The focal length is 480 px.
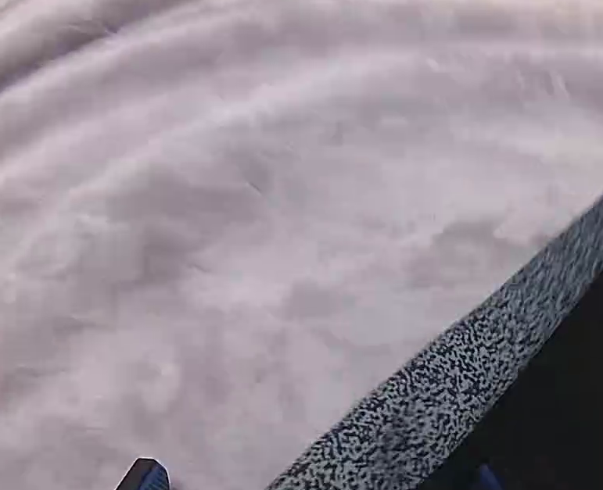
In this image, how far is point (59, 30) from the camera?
28.5 centimetres

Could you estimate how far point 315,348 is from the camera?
0.166 metres

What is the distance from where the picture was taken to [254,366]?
0.163 m

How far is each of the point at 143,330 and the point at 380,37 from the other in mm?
207

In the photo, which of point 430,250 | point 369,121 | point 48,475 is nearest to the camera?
point 48,475

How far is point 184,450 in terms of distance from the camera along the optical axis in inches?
5.71

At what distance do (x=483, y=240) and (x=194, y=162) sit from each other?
5.14 inches

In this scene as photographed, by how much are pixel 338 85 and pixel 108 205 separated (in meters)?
0.126

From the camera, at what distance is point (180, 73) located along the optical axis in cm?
25.5

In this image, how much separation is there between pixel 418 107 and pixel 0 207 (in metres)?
0.216

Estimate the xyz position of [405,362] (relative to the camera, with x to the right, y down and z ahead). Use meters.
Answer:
(0.036, 0.040, 0.159)

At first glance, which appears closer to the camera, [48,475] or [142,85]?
[48,475]

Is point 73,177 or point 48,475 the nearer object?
point 48,475

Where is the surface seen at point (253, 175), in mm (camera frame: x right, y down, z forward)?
(-21, -31, 210)

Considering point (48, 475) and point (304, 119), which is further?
point (304, 119)

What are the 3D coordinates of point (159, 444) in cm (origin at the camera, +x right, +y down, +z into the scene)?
(-4.8, 6.5, 14.6)

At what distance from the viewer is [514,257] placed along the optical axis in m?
0.182

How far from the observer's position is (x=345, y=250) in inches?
7.42

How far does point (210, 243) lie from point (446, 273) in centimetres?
9.3

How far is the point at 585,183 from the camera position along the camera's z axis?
206 millimetres

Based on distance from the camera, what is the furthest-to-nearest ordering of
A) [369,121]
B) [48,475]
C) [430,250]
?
[369,121]
[430,250]
[48,475]

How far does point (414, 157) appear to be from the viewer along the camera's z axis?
0.214 m

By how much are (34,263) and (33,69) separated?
16.8 centimetres
